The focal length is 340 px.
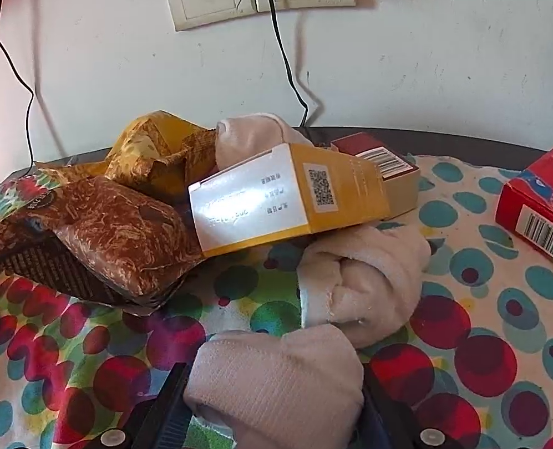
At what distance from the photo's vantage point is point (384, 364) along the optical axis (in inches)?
5.06

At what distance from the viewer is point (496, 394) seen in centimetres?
10.5

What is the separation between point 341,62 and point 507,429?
299 millimetres

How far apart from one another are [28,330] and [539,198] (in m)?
0.328

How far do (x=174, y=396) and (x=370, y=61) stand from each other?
0.298 m

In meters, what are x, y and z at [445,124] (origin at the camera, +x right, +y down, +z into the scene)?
(0.160, -0.101, 0.292)

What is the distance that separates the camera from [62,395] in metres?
0.133

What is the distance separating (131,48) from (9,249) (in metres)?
0.281

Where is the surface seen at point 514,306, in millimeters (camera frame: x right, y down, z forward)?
(117, 35, 135)

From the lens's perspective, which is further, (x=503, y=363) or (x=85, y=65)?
(x=85, y=65)

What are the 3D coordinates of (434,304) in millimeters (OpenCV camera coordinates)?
(75, 35, 147)

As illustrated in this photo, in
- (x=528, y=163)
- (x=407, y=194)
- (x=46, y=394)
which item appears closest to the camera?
(x=46, y=394)

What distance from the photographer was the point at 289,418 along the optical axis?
79 millimetres

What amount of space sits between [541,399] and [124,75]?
448 mm

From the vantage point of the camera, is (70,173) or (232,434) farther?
(70,173)

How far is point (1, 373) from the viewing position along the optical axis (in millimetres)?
150

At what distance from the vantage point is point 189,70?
0.325 m

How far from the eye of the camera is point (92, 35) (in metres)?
0.311

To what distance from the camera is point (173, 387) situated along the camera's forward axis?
0.091m

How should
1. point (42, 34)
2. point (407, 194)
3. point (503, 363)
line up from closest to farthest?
point (503, 363) → point (407, 194) → point (42, 34)

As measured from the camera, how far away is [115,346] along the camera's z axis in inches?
6.04

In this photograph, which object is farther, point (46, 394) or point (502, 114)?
point (502, 114)

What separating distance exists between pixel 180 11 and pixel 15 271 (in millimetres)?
272
